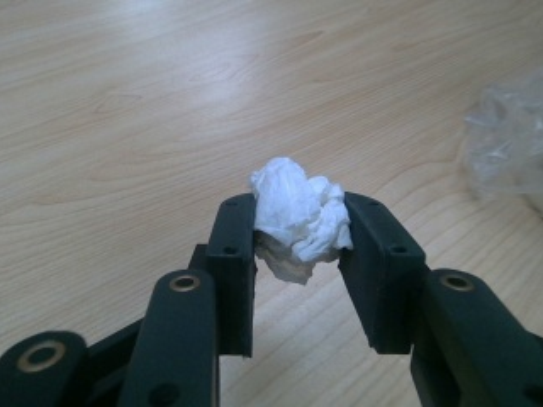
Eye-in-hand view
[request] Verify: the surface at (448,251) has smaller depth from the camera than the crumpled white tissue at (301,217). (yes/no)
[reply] no
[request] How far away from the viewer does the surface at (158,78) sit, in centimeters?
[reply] approx. 26.0 centimeters
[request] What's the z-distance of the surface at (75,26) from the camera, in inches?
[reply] approx. 11.4 inches
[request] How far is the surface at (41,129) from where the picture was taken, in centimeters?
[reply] approx. 22.0 centimeters
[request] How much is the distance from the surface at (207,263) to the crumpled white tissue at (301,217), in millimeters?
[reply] approx. 30 millimeters
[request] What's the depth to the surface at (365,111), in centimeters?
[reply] approx. 26.2 centimeters
